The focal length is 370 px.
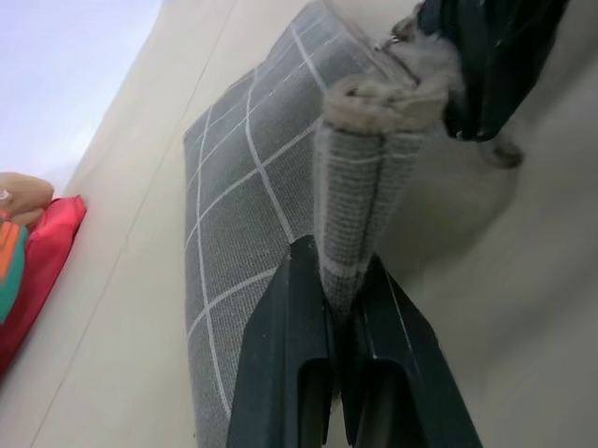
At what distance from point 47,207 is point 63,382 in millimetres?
276

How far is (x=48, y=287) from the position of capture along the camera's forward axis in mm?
368

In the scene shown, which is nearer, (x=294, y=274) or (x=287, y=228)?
(x=294, y=274)

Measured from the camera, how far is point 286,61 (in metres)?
0.183

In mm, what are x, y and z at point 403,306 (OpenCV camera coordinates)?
(19, 14, 65)

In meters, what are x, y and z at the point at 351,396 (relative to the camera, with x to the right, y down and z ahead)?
(0.010, 0.030, 0.064)

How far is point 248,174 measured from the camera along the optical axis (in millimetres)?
151

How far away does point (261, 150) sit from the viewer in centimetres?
15.1

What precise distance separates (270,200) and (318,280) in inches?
2.81

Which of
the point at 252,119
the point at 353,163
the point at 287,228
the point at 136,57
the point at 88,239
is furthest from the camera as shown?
the point at 136,57

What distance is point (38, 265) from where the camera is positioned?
0.361 metres

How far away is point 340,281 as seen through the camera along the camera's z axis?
0.207 ft

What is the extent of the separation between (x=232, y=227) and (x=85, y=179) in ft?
1.398

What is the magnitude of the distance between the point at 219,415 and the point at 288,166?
84 millimetres

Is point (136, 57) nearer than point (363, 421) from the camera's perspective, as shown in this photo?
No

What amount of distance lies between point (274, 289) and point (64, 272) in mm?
377

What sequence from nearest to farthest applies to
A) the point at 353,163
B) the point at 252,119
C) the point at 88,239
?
the point at 353,163
the point at 252,119
the point at 88,239

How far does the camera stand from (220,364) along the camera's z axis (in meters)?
0.114

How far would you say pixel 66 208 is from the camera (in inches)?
15.86

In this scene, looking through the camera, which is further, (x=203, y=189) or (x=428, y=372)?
(x=203, y=189)

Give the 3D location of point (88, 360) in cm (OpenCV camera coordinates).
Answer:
(-14.1, 9.3, 25.3)

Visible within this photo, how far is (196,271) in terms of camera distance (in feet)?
0.478
